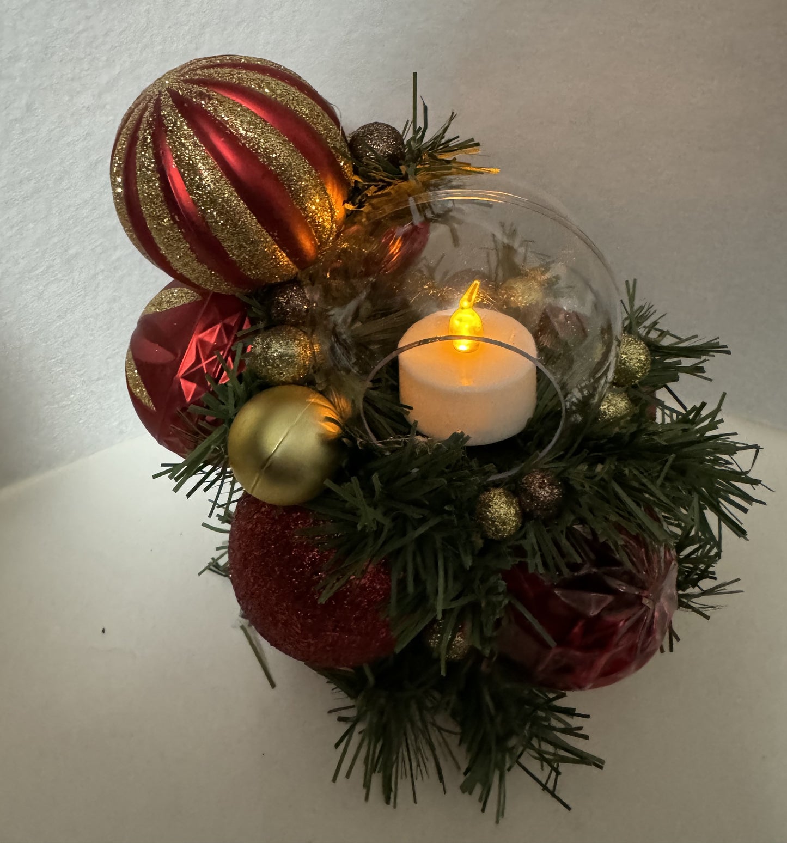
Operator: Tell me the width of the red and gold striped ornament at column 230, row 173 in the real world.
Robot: 0.061 m
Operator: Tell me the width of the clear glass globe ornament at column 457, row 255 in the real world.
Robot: 0.081 m
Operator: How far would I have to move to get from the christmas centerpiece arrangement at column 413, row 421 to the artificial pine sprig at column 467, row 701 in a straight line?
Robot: 0.088 m
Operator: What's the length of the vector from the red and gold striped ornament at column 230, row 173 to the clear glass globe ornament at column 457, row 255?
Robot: 0.069 m
